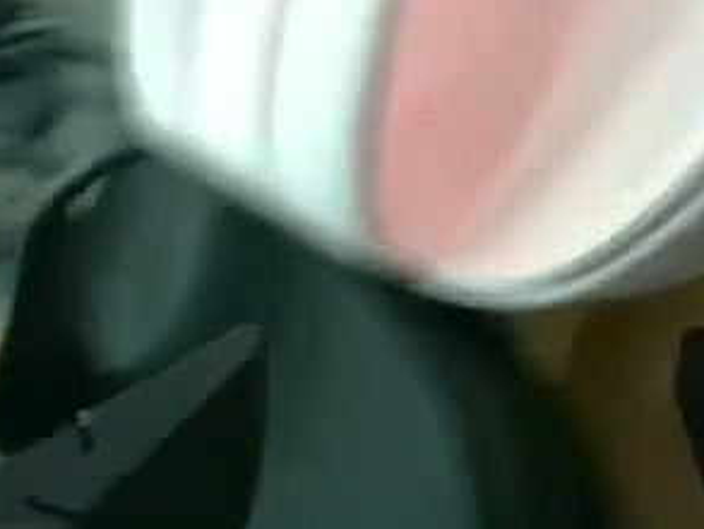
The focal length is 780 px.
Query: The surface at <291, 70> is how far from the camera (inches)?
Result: 4.8in.
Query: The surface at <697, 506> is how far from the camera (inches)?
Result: 5.8in.
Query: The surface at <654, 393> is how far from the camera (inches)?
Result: 6.2in.
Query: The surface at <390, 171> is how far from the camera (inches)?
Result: 4.4in.
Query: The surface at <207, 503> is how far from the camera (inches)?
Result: 3.3in.
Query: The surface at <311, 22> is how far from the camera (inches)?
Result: 4.7in.
